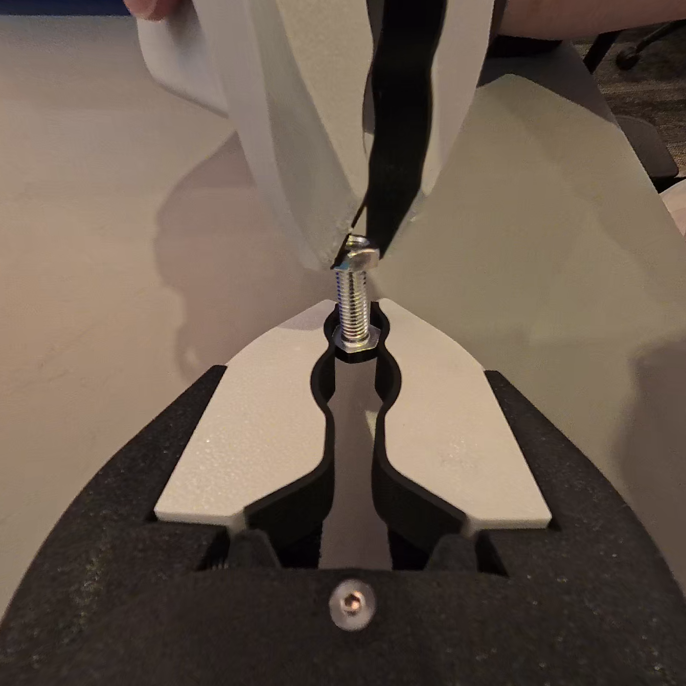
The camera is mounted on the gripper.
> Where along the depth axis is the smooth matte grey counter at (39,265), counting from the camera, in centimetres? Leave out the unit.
21.5
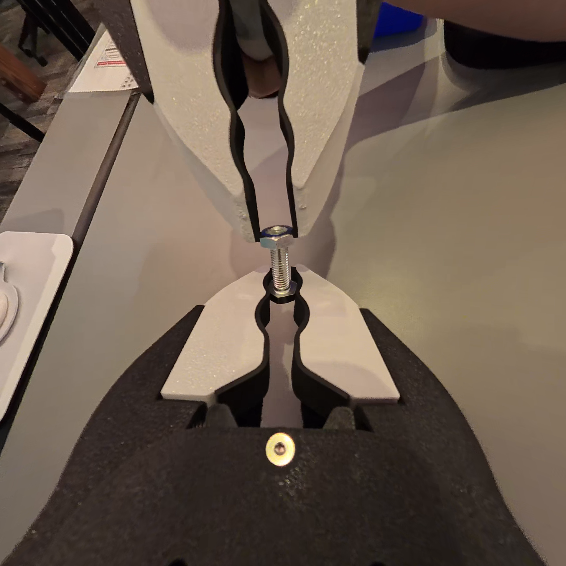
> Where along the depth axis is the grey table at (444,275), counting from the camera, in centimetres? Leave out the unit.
17.8
